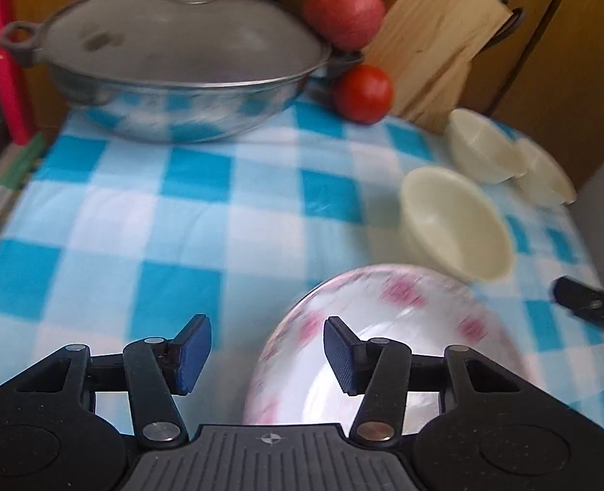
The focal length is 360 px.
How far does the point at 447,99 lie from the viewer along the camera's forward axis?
0.396 metres

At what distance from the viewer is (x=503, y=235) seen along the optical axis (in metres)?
0.287

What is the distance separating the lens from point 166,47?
0.710ft

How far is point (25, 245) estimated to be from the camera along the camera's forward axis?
0.638 ft

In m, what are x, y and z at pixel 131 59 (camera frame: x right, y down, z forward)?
(-0.113, -0.126, 0.203)

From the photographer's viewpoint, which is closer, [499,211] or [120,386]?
[120,386]

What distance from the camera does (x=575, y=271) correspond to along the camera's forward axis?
376 millimetres

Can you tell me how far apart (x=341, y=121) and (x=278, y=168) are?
11.8 cm

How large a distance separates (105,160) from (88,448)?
0.860ft

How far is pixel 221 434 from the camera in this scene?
0.196ft

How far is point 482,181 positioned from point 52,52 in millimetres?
456

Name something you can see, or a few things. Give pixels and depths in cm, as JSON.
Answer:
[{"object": "lidded steel pan", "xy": [174, 68], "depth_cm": 21.1}, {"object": "apple", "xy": [344, 8], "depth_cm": 27.4}, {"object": "wooden knife block", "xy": [437, 43], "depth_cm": 34.3}, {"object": "floral plate", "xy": [422, 321], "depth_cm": 20.6}, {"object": "tomato", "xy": [363, 94], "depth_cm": 35.0}]

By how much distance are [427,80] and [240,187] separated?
267 millimetres

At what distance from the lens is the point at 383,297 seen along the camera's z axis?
201 mm

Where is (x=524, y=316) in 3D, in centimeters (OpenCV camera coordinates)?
(21.5, 6.8, 29.8)

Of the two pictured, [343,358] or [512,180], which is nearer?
[343,358]

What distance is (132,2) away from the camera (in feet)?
0.780

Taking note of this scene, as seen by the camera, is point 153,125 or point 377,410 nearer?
point 377,410
